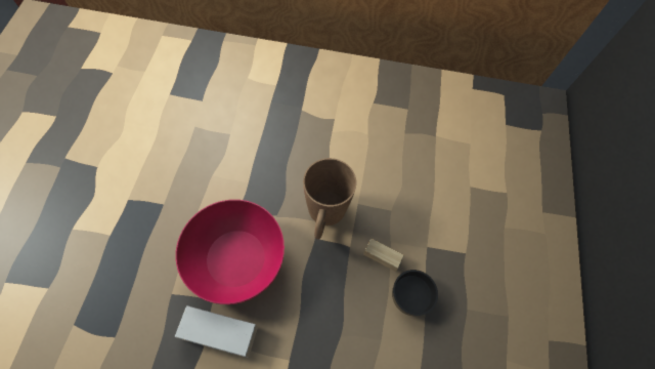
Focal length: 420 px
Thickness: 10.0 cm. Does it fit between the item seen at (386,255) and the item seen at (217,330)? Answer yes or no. Yes
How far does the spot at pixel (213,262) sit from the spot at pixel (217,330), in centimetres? 10.1 cm
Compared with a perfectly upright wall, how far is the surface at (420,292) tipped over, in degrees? 90 deg
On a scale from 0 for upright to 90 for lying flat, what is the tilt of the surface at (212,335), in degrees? 90 deg
